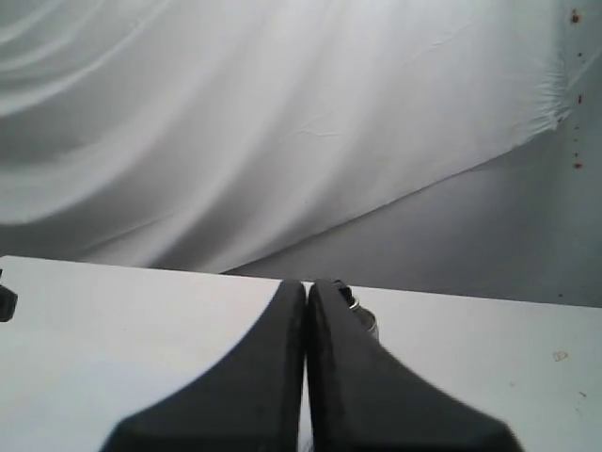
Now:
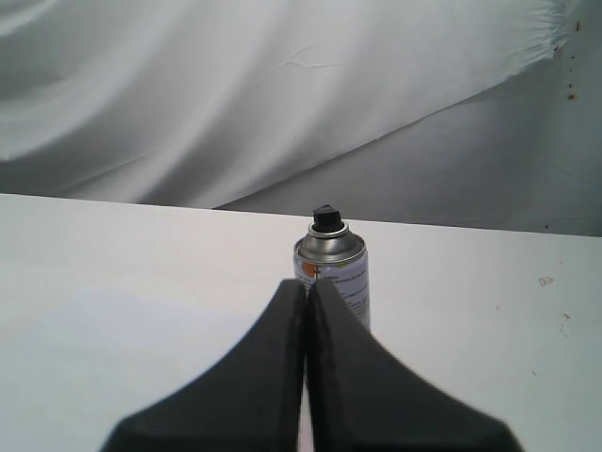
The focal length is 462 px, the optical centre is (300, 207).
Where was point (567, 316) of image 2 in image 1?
[584, 396]
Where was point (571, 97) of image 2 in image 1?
[577, 166]
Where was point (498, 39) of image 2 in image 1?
[502, 111]
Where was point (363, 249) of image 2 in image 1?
[374, 325]
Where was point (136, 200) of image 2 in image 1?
[148, 264]
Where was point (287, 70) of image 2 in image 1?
[298, 138]
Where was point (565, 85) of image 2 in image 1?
[571, 154]
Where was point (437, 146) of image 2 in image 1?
[447, 212]
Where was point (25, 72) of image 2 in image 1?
[50, 139]
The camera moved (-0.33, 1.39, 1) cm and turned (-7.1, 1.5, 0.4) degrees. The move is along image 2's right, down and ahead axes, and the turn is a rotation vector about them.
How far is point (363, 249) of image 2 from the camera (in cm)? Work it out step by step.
Same point in image 1: (374, 325)
Lens distortion: small
Without the rotation = (374, 325) rotated by (7.1, -1.5, -0.4) degrees = (361, 265)
Shift in y = 265 − 249 = 16 px
Pixels from centre = 265 − 207 = 58 px
Depth = (focal length × move down − pixels from centre × move ahead) ÷ shift = (462 × 1.39 − 58 × 1) ÷ 16 = (642.18 − 58) ÷ 16 = 584.18 ÷ 16 = 36.5 cm
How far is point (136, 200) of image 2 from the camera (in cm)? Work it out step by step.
Same point in image 1: (148, 264)
Lens distortion: small
Without the rotation = (148, 264) rotated by (7.1, -1.5, -0.4) degrees = (136, 208)
Shift in y = 208 − 200 = 8 px, too small to triangulate
Estimated depth ≈ 115.6 cm
